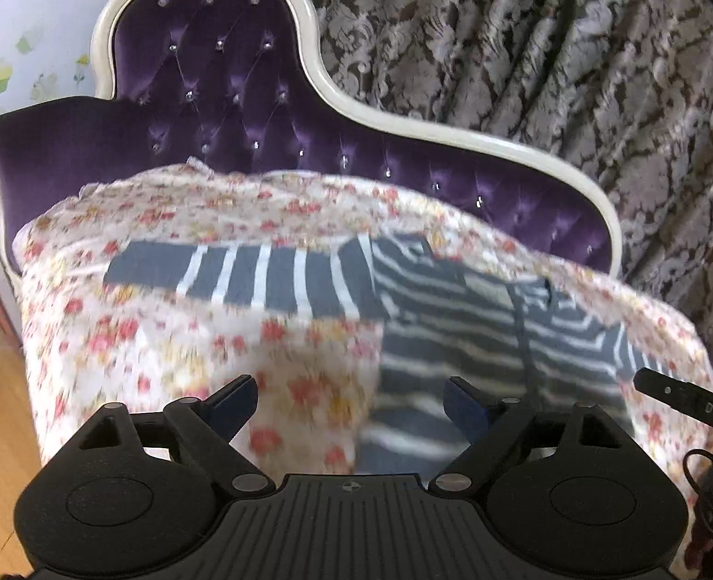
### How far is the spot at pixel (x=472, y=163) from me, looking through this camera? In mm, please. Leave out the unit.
624

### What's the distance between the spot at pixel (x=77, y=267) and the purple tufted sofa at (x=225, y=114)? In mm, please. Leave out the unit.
453

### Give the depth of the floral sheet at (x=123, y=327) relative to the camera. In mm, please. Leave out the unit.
267

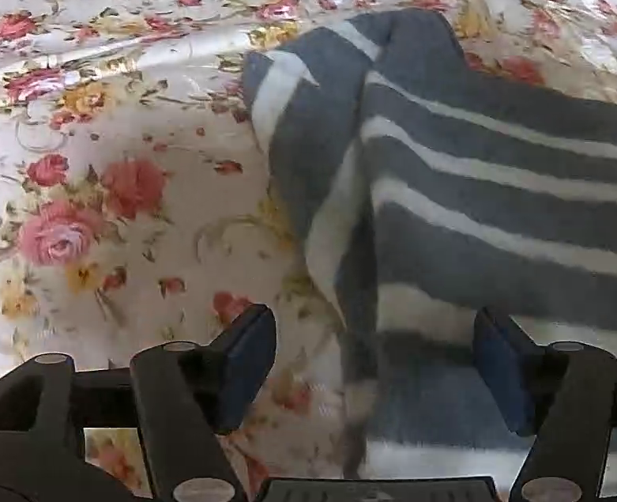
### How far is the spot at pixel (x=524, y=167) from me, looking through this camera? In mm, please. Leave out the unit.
226

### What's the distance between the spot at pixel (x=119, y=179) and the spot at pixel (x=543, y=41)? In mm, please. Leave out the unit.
284

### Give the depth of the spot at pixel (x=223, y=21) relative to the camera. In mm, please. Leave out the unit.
286

